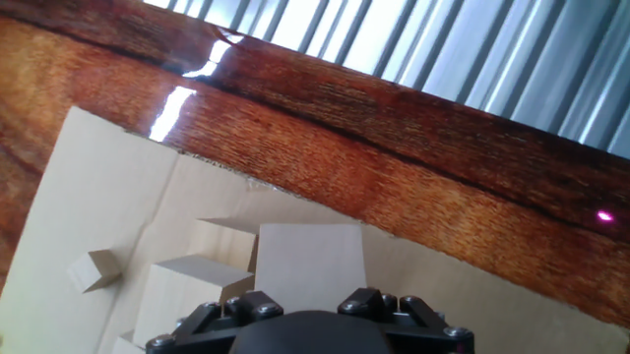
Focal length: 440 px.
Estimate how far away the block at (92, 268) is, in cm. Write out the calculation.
Real size ≈ 4.0 cm
Edge pixels: (85, 254), (102, 287)
Apparent size = √((102 − 85)² + (287 − 254)²) = 37 px
Distance = focal length × real size ÷ apparent size = 440 × 4.0 ÷ 37 = 47.6 cm
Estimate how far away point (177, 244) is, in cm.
45.1
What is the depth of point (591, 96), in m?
0.376
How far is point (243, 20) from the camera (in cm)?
46.1
